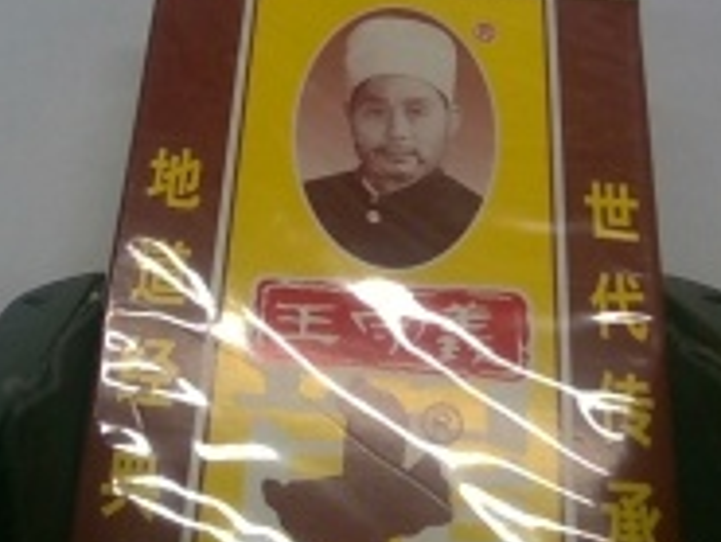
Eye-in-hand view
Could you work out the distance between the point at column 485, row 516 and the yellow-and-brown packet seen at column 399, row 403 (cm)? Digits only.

1.3

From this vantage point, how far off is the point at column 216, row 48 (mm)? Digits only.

92

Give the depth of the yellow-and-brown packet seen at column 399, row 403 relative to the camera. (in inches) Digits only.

3.2

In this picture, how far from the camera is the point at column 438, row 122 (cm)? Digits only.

9.1

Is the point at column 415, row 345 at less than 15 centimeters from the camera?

yes

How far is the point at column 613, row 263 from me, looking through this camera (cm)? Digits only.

8.7

